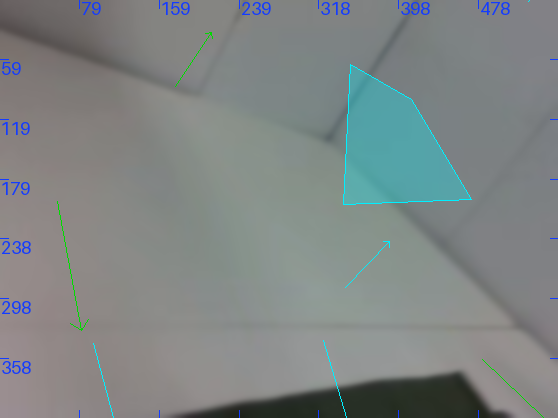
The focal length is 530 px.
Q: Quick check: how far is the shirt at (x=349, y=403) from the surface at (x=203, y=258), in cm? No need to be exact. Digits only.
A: 20
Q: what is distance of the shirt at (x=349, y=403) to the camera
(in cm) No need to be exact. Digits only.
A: 47
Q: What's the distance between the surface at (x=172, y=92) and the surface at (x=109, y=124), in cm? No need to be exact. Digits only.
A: 25
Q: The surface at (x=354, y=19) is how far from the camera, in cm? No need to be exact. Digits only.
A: 102
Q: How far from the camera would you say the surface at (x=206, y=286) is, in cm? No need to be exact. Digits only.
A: 50
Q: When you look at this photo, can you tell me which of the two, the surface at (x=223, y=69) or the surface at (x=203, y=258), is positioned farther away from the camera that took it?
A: surface at (x=223, y=69)
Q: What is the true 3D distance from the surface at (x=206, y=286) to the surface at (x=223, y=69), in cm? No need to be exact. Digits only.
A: 55
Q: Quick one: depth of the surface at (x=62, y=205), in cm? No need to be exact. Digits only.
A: 49
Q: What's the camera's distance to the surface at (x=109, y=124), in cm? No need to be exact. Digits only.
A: 68
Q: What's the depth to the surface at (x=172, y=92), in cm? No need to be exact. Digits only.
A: 91
